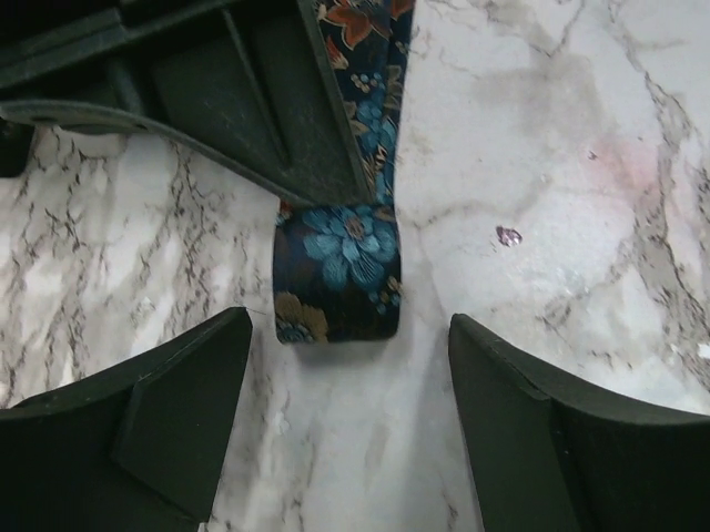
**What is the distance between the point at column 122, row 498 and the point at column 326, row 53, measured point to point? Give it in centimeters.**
About 12.2 cm, straight-line.

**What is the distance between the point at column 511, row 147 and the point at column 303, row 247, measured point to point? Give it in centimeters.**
About 10.5 cm, straight-line.

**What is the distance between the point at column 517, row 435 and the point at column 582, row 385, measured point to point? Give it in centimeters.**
About 1.7 cm, straight-line.

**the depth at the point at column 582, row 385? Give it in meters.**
Maybe 0.084 m.

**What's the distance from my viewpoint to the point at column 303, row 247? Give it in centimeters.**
It's about 12.0 cm away.

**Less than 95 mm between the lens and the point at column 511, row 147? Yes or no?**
No

